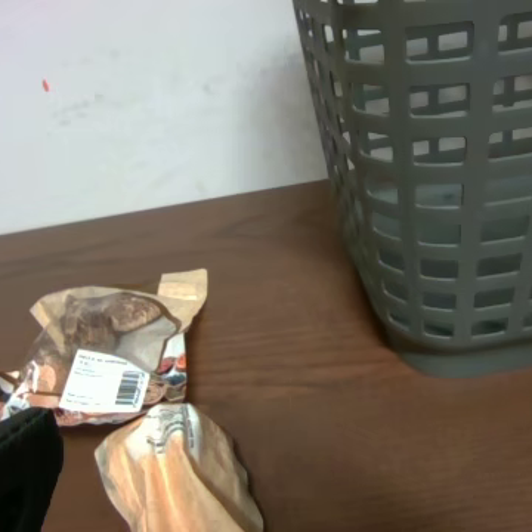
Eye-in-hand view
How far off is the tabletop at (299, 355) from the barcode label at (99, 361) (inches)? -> 5.4
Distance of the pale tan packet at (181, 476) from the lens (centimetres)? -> 21.6
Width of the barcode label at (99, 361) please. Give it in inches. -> 1.9
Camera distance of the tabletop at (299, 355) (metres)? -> 0.356
